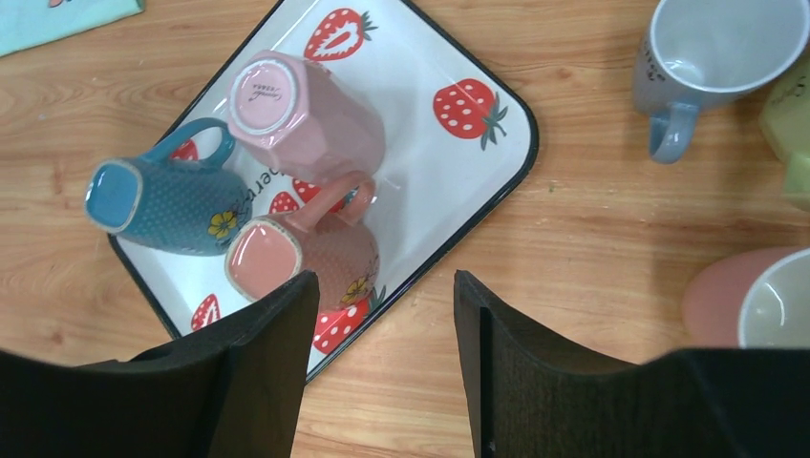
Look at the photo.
(1) Quick check: width of the faceted pink mug at 306,115?
(A) 71.3 centimetres
(B) 15.3 centimetres
(C) 7.1 centimetres
(D) 33.0 centimetres
Solution: C
(2) Please report the distance between the lens and the pale pink mug at 746,305.
(A) 4.6 centimetres
(B) 11.5 centimetres
(C) 7.3 centimetres
(D) 18.2 centimetres
Solution: D
(3) how wide would u say the blue mug at 162,199 is
(A) 2.7 centimetres
(B) 5.5 centimetres
(C) 11.1 centimetres
Solution: C
(4) Estimate the physical length of the faceted pink mug at 306,115 from the picture.
(A) 8.3 centimetres
(B) 12.4 centimetres
Solution: B
(5) Quick one: the blue mug at 162,199 or the faceted pink mug at 306,115, which is farther out from the camera?
(A) the blue mug
(B) the faceted pink mug
Solution: A
(6) Please tell me the depth of the grey mug at 717,47 as seen from the camera.
(A) 79.8 centimetres
(B) 45.3 centimetres
(C) 25.7 centimetres
Solution: C
